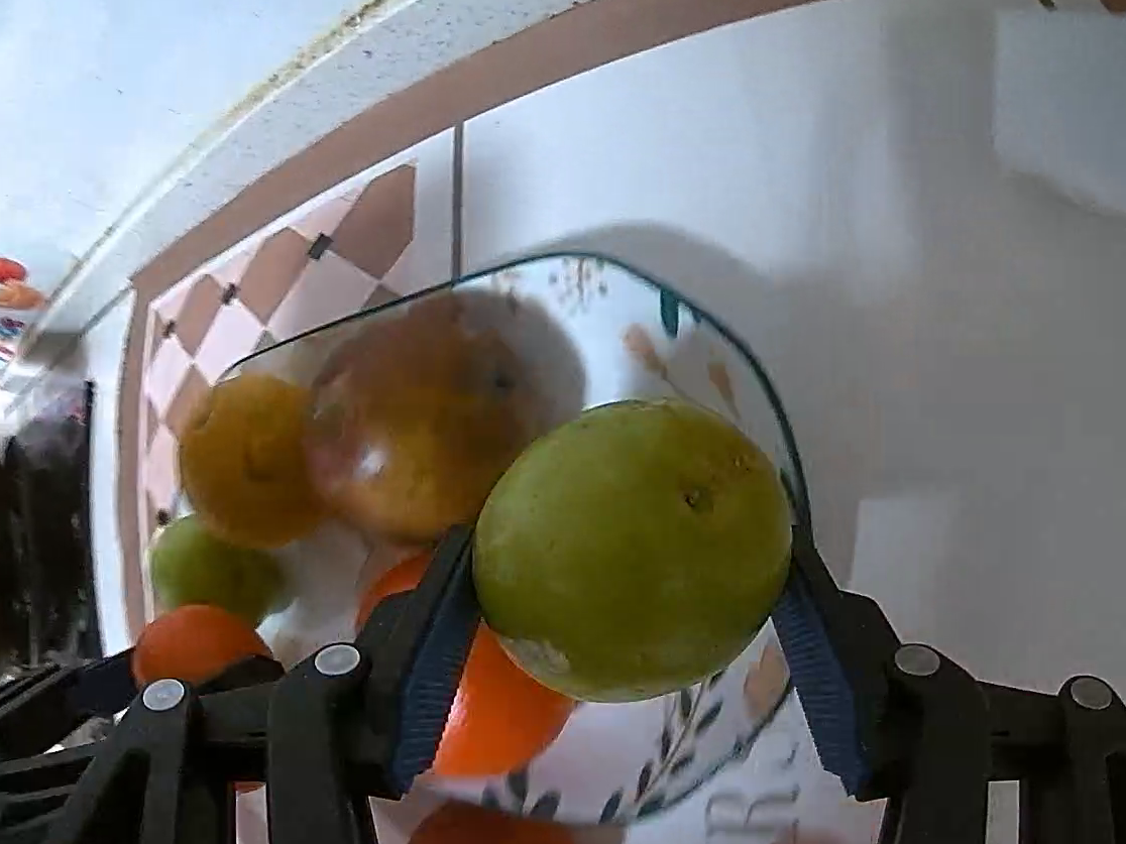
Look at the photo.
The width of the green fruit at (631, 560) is 0.054 metres.
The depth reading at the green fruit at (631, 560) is 0.090 metres.
